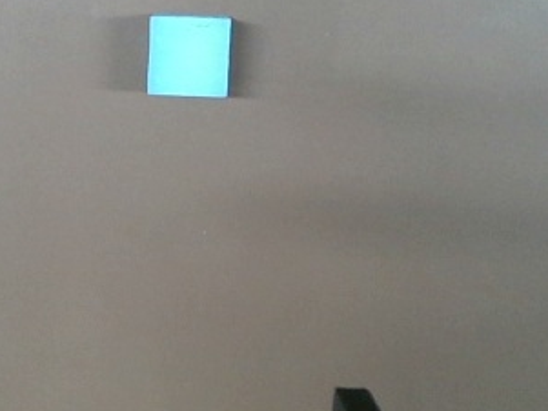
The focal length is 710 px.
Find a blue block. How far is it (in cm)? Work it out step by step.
Position in the image: (186, 44)
Endpoints: (150, 57), (228, 57)
Span in pixels = 228 − 150 = 78 px
Actual span ≈ 5.9 cm
Depth = focal length × actual span ÷ span in pixels = 710 × 5.9 ÷ 78 = 53.7 cm
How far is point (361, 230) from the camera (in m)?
0.621
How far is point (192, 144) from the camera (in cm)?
60.9
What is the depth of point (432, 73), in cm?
59.0
